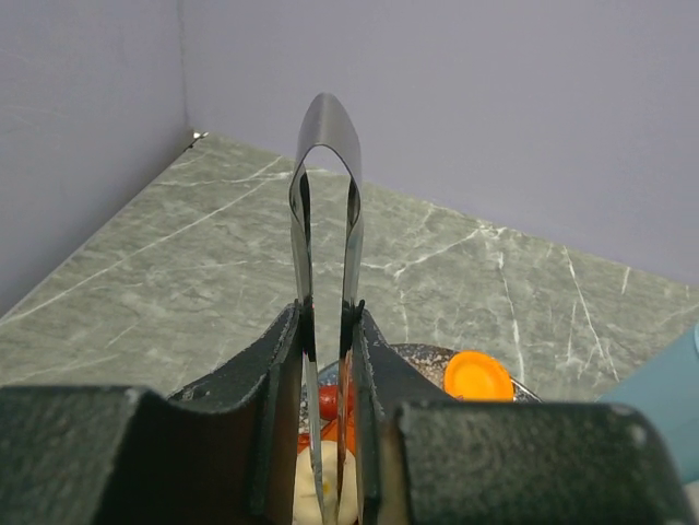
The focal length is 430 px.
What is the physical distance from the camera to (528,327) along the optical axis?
474mm

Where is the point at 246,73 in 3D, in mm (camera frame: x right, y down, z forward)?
(-135, -253, 563)

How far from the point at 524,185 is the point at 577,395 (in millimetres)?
269

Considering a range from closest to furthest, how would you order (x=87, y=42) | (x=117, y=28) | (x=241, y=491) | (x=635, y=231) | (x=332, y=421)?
(x=241, y=491) → (x=332, y=421) → (x=87, y=42) → (x=117, y=28) → (x=635, y=231)

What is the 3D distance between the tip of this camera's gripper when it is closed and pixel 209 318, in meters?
0.291

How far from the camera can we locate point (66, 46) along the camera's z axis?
1.273ft

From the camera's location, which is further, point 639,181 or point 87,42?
point 639,181

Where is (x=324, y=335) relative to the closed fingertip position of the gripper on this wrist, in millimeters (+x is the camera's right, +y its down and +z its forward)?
(-17, 51, 271)

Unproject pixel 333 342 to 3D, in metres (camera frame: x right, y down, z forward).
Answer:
(-0.014, 0.075, 0.415)

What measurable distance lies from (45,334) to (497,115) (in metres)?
0.525

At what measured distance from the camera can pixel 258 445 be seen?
0.063 metres

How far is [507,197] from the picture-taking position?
1.881 ft

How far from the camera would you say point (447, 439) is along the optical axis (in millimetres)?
32

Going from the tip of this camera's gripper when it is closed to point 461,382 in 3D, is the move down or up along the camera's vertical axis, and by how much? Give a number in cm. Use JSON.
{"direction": "down", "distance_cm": 8.5}

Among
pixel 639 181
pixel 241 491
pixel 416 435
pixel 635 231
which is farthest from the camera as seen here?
pixel 635 231

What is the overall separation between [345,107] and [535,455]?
0.569 m

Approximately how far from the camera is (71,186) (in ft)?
1.455

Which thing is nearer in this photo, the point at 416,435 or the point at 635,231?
the point at 416,435

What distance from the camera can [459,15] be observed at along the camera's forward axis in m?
0.458

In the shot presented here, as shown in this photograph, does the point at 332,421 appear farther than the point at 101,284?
No

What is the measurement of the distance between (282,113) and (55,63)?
268 mm

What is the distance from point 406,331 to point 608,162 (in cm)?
32.7

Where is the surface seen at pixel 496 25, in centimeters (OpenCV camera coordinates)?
(15.9, -25.7, 45.4)

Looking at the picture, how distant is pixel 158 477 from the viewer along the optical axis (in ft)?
0.126

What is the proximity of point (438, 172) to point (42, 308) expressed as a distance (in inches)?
18.67

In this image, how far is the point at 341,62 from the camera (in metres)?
0.522

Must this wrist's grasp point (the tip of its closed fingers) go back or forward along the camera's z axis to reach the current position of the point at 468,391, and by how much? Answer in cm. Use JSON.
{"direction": "forward", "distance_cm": 22.2}
